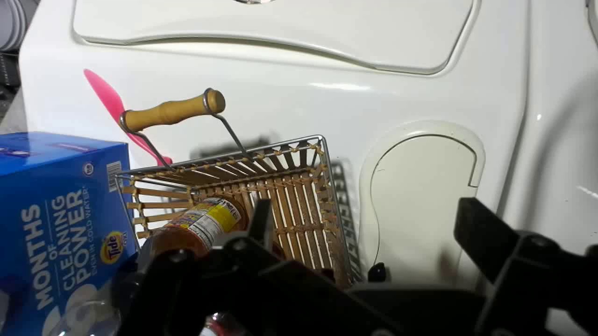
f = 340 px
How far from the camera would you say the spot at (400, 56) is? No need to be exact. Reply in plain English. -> From the viewpoint of this photo, the spot at (400, 56) is 40 cm away.
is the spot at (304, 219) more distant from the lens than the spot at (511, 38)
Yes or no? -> Yes
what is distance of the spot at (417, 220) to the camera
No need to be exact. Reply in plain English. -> The distance from the camera to the spot at (417, 220) is 43 cm.
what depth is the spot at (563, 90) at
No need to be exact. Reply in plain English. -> The spot at (563, 90) lies at roughly 37 cm from the camera.
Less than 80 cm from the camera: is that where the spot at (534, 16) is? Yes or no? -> Yes
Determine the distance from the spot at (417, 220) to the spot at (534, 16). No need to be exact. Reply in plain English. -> The straight-line distance between the spot at (417, 220) and the spot at (534, 16) is 26 cm.
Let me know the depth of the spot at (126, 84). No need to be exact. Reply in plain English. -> The spot at (126, 84) sits 47 cm from the camera.
